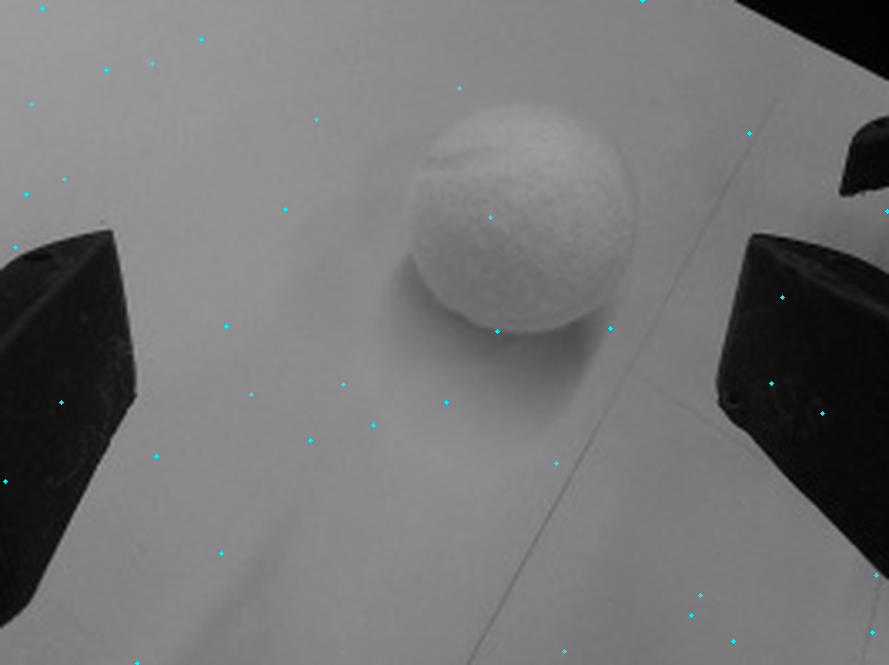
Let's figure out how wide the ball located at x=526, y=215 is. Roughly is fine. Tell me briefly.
Around 6 cm, I'd say.
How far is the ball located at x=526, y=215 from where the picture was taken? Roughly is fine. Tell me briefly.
About 19 cm from the camera.
